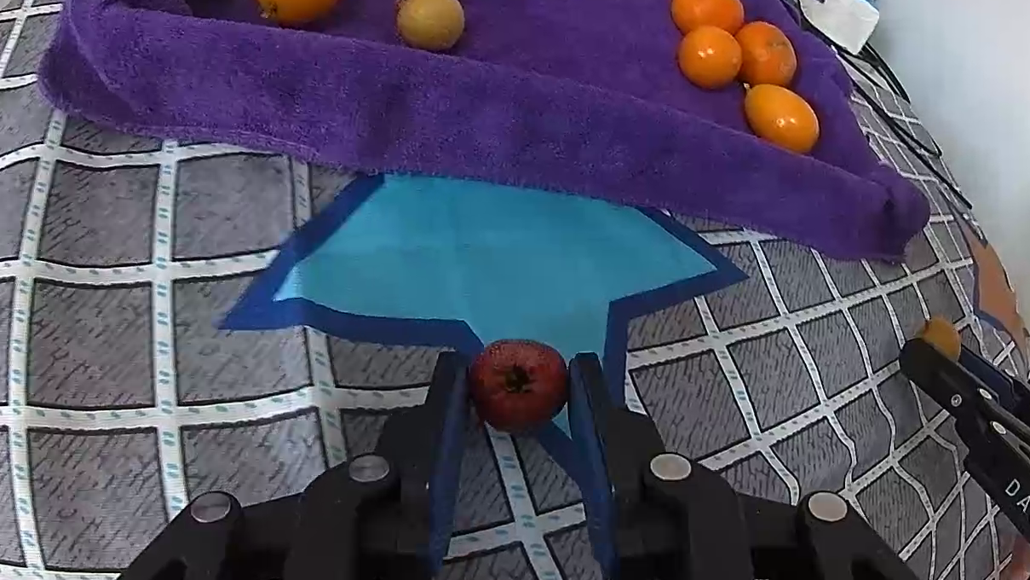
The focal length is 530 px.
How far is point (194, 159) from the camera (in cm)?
13.4
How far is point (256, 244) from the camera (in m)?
0.13
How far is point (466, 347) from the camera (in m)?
0.14
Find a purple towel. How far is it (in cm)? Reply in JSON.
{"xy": [560, 87], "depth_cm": 14.9}
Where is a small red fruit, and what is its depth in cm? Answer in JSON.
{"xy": [517, 379], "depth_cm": 11.3}
